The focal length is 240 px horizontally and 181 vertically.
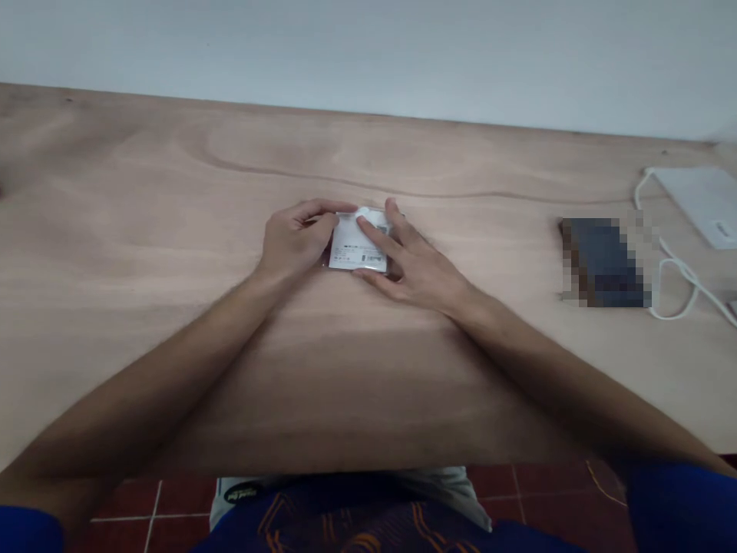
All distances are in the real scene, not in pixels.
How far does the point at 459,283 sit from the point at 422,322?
0.072m

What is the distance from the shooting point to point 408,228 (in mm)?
266

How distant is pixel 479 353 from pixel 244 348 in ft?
0.828

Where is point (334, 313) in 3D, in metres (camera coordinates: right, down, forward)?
(-0.039, 0.056, 0.268)

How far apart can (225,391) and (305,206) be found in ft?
0.821

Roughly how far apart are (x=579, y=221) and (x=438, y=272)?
264 millimetres

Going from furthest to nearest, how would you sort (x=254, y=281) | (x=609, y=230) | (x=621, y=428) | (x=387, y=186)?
(x=609, y=230) > (x=387, y=186) > (x=621, y=428) > (x=254, y=281)

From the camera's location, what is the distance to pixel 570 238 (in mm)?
371

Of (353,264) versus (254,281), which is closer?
(254,281)

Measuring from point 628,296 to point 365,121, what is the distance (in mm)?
476

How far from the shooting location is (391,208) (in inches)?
10.80

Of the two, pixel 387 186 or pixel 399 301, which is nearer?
pixel 399 301

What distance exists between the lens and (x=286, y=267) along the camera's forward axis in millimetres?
216

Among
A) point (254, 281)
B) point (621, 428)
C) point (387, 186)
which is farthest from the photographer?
point (387, 186)

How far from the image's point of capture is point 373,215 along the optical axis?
0.280 meters

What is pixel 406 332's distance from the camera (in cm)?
27.8

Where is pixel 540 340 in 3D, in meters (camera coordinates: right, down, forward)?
(0.163, 0.082, 0.256)

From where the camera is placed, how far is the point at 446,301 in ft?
0.850

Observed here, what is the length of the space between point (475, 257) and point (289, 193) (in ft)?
0.869

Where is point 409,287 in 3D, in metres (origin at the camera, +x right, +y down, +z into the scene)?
(0.040, 0.015, 0.259)

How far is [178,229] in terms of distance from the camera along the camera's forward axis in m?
0.262

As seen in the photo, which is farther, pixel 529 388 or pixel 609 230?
pixel 609 230

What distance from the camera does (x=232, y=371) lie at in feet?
0.732
